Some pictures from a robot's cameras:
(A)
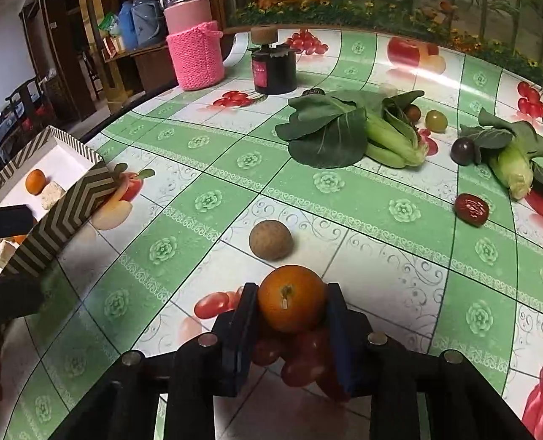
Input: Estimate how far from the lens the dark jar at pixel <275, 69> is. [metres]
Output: About 0.279m
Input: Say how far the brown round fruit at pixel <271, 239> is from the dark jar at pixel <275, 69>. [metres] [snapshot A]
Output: About 0.242m
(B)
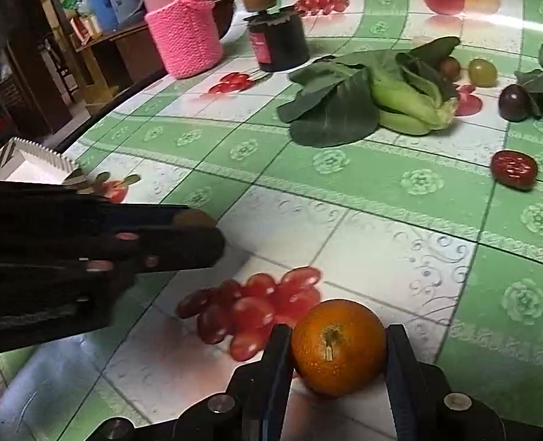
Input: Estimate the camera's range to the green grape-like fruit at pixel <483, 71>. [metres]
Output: About 0.235m
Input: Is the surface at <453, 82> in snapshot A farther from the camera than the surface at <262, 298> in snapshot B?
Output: Yes
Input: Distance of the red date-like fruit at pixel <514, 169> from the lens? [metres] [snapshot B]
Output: About 0.152m
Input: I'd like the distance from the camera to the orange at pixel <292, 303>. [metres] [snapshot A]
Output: About 0.097m
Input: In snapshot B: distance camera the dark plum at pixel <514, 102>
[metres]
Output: About 0.194m
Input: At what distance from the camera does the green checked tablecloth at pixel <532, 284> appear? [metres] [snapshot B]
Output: About 0.123m
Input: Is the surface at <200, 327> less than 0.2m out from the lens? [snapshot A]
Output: Yes
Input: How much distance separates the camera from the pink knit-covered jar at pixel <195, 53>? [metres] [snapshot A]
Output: About 0.308m
